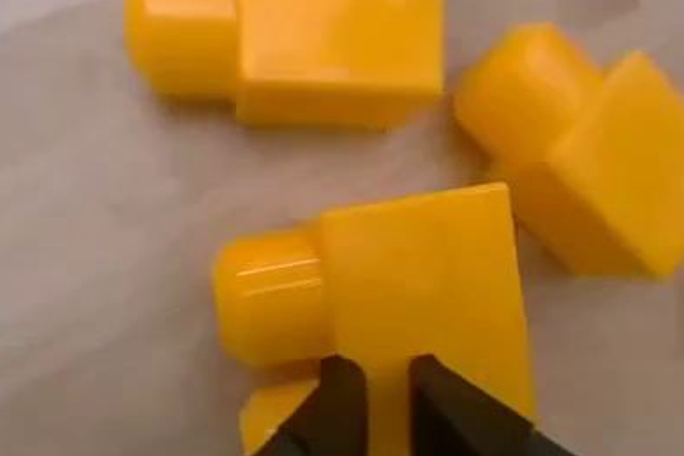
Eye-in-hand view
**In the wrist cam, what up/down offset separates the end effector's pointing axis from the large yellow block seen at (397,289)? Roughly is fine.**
up: 21 mm

